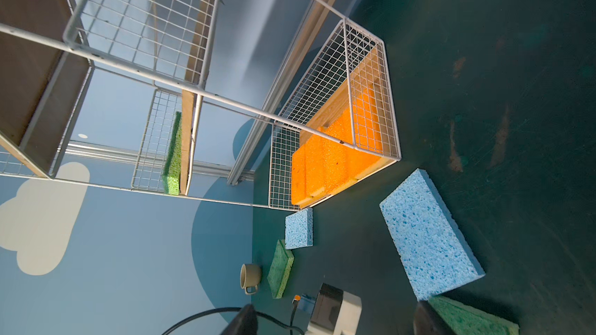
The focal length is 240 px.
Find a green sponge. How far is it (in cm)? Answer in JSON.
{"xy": [283, 259], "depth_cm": 57.0}
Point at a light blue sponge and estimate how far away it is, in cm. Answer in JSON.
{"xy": [299, 221], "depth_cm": 52.6}
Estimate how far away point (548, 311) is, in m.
0.178
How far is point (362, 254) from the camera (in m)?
0.359
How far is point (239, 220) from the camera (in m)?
0.959
